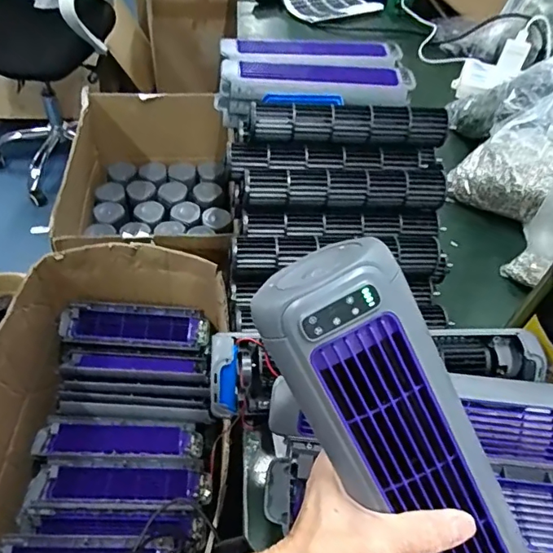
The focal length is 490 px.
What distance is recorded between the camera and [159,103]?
1.190 m

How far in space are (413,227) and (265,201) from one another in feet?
0.554

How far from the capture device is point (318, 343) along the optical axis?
0.249 meters

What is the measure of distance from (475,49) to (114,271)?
784 mm

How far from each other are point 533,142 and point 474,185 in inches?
3.17

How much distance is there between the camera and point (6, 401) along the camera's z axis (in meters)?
0.702

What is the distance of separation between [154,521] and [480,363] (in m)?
0.546

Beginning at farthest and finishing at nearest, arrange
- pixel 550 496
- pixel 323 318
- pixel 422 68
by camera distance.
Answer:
1. pixel 422 68
2. pixel 550 496
3. pixel 323 318

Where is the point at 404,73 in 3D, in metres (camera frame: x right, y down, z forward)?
(0.194, -0.310, 0.793)

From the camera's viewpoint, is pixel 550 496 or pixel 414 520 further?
pixel 550 496

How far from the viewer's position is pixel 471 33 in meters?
0.963

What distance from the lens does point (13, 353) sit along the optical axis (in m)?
0.746

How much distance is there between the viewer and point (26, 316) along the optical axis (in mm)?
785

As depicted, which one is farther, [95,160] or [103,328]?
[95,160]

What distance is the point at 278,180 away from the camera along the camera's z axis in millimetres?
533

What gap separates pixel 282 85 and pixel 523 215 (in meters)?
0.380

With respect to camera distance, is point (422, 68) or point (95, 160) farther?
point (95, 160)

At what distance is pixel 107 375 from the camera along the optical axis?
839 mm

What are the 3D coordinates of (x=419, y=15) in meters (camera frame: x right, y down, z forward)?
(0.296, -0.546, 1.094)

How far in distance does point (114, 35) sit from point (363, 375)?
1739 mm

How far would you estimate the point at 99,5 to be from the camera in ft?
4.409

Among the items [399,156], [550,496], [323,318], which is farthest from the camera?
[399,156]

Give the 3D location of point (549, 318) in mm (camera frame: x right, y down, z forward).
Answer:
(259, 41, 484)
